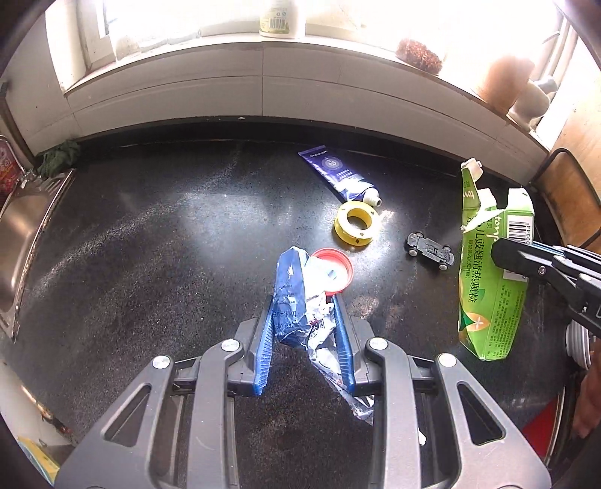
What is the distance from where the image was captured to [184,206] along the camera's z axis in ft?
0.93

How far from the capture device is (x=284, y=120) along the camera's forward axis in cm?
33.6

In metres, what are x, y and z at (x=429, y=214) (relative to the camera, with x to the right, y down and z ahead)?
(0.202, -0.046, 0.323)

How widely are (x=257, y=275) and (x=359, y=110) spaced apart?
0.961ft

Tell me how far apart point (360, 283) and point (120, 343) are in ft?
0.96

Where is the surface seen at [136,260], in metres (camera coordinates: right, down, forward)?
(-0.209, 0.021, 0.236)

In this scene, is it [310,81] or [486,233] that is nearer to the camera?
[486,233]

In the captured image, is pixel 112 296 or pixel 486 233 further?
pixel 112 296

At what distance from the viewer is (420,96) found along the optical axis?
0.898ft

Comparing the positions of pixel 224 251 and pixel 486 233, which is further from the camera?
pixel 224 251

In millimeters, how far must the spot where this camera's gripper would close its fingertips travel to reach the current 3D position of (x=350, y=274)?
127

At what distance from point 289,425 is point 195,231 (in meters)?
0.24

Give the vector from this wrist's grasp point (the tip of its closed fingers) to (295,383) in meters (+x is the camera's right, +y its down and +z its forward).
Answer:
(-0.005, 0.102, 0.066)

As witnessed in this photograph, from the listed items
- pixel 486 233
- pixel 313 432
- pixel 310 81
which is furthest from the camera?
pixel 310 81

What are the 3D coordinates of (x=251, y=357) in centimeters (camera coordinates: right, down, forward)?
(-1.8, 4.1, 7.4)

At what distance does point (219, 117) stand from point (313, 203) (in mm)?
221

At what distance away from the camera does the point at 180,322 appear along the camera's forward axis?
0.21m

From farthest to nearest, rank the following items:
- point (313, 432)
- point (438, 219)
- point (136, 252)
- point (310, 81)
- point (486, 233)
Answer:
point (438, 219) → point (310, 81) → point (136, 252) → point (313, 432) → point (486, 233)

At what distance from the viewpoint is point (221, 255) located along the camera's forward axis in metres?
0.26

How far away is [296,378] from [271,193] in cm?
23.0

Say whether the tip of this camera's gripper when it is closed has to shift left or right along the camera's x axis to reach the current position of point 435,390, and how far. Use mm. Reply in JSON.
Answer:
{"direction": "right", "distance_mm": 45}

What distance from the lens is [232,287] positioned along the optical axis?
0.781 ft

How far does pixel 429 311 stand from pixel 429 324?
0.054ft

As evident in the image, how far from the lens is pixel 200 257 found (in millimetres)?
251

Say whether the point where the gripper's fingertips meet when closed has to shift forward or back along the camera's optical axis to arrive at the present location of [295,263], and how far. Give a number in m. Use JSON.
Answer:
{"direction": "back", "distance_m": 0.023}

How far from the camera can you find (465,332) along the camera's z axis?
124mm

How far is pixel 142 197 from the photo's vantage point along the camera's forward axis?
11.18 inches
